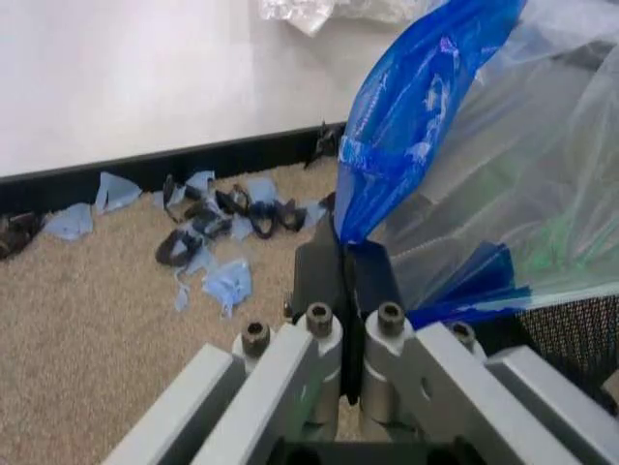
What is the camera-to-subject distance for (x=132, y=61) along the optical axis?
1.327 feet

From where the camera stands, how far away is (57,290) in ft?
1.199

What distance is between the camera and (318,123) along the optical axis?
57.4cm

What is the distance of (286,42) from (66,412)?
17.23 inches

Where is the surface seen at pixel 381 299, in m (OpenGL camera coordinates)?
(0.023, -0.015, -0.095)

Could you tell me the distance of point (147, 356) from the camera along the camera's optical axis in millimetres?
328

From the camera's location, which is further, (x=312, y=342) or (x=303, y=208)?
(x=303, y=208)

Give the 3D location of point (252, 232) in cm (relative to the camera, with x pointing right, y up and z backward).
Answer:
(-7.9, 0.1, -45.5)

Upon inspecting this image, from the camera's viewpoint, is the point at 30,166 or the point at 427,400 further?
the point at 30,166

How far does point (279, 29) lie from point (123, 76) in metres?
0.219

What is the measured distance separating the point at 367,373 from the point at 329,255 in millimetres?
36

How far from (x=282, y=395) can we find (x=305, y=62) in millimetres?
499

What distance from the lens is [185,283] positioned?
1.273 feet

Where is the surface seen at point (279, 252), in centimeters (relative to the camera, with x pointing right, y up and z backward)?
(-4.0, -1.9, -44.0)

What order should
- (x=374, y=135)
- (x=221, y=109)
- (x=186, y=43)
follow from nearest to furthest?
1. (x=374, y=135)
2. (x=186, y=43)
3. (x=221, y=109)

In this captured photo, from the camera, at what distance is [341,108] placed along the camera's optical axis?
58.1cm

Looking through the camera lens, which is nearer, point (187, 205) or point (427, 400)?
point (427, 400)

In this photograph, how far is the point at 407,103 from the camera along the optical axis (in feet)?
0.384

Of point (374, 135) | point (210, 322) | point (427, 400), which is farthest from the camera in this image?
point (210, 322)

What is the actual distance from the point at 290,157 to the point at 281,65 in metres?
0.124

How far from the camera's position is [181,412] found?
62 millimetres

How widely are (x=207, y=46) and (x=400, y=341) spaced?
0.444m

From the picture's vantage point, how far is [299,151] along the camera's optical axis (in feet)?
1.884
